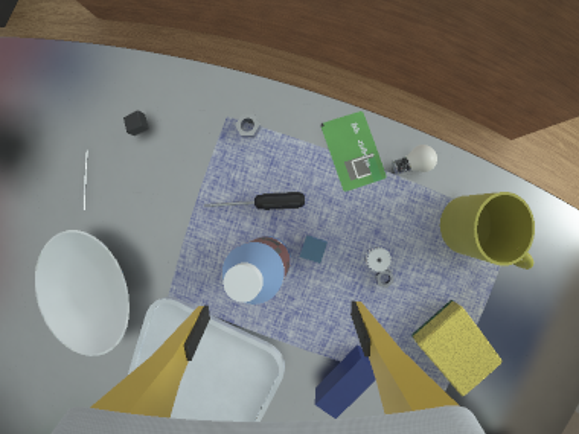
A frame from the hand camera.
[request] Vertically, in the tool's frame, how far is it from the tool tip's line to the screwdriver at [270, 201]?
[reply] Approximately 2.2 cm up.
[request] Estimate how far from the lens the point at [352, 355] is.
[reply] Approximately 40.1 cm.
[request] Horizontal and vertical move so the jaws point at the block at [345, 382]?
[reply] Move the gripper 6.3 cm to the right and 17.4 cm down.
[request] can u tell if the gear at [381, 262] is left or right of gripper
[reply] My answer: right.
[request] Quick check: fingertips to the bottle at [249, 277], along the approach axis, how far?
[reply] 9.2 cm in the pointing direction.
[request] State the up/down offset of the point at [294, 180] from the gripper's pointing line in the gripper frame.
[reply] Just 4.4 cm up.
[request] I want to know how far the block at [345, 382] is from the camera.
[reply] It's 37.7 cm away.
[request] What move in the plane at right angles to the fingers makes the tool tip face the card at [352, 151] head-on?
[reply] 7.7 cm to the right and 7.8 cm up, then it's aligned.
